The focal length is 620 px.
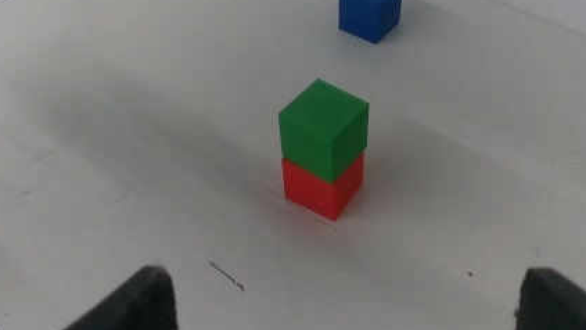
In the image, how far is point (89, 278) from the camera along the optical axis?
19.43 inches

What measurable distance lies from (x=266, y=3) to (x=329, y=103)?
0.298 metres

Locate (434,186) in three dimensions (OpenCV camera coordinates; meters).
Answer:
(0.123, 0.019, 0.542)

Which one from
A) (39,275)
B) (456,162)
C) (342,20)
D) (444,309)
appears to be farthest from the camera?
(342,20)

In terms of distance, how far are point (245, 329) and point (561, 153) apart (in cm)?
32.3

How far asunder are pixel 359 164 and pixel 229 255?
12.9 cm

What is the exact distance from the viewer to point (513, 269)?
485 millimetres

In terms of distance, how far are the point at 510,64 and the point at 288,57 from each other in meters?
0.232

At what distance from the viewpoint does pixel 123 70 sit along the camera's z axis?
0.656 m

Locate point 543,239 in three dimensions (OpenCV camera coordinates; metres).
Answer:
(0.201, 0.059, 0.502)

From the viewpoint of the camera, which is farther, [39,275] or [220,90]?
[220,90]

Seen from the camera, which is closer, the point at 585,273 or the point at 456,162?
the point at 585,273

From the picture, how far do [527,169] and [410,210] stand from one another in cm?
11.6

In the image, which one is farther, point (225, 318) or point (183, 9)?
point (183, 9)

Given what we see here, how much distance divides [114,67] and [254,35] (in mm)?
153

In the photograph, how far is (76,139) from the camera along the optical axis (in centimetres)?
59.2

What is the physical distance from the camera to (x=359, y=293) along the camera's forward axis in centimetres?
47.5

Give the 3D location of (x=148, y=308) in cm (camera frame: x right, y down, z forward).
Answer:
(-2.3, 2.3, 10.2)

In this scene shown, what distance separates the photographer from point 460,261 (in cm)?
49.1

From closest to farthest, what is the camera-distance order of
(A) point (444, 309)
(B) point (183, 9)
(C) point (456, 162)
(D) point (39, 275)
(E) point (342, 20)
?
(A) point (444, 309) < (D) point (39, 275) < (C) point (456, 162) < (E) point (342, 20) < (B) point (183, 9)

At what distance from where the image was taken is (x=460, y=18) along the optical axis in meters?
0.701

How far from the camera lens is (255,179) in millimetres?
553

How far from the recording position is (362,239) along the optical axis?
0.508 m
